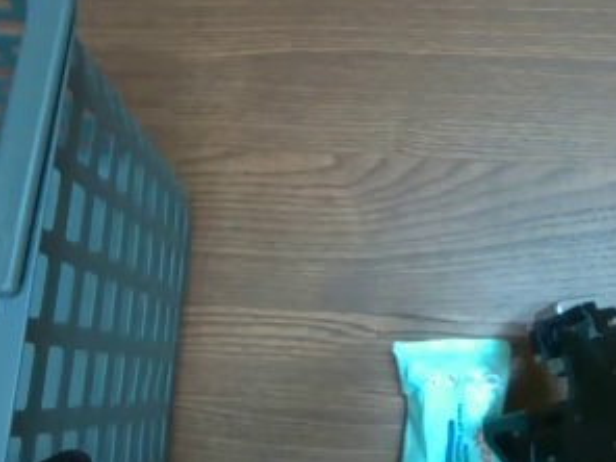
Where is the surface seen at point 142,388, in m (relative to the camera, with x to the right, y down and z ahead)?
(-0.093, 0.091, 0.414)

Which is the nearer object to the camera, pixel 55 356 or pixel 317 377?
pixel 55 356

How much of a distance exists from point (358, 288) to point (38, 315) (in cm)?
25.9

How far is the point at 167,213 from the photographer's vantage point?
17.87 inches

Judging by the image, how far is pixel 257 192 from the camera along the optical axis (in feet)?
1.765

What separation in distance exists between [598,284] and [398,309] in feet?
0.493

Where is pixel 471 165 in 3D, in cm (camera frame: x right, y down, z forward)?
(12.6, -5.1, 51.2)

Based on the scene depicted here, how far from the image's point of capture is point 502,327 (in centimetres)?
47.9

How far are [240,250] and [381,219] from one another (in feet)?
0.357

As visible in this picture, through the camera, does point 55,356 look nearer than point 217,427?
Yes

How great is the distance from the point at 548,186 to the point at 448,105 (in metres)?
0.102

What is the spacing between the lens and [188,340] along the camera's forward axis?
0.520 metres

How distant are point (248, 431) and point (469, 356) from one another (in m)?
0.166

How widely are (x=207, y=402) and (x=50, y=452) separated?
8.17 inches

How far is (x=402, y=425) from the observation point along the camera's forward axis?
1.562 feet

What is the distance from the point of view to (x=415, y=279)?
1.638ft

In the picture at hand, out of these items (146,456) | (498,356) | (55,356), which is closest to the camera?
(55,356)

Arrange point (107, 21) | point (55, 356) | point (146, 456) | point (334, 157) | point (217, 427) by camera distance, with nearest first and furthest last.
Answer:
point (55, 356)
point (146, 456)
point (217, 427)
point (334, 157)
point (107, 21)

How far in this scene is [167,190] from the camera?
17.90 inches

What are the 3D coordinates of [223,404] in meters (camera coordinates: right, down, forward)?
(-0.058, 0.125, 0.504)

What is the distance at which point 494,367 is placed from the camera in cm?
46.5

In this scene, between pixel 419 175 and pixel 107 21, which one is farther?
pixel 107 21

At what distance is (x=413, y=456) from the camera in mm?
458
